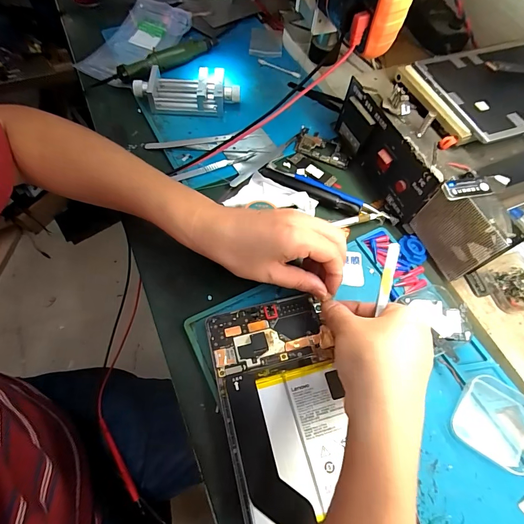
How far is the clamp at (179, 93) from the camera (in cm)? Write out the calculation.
Opposite edges: (132, 89), (240, 93)
Physical size parallel to the image plane ≈ 14.9 cm
Size in pixels = √((240 - 132)² + (93 - 89)²) = 108 px
Focal length ≈ 330 px
Depth = focal length × physical size / size in pixels = 330 × 14.9 / 108 = 45.5 cm
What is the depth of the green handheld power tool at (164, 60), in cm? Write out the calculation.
Opposite edges: (118, 78), (211, 42)
Physical size parallel to the image plane ≈ 14.7 cm
Size in pixels = √((211 - 118)² + (78 - 42)²) = 100 px
Depth = focal length × physical size / size in pixels = 330 × 14.7 / 100 = 48.5 cm
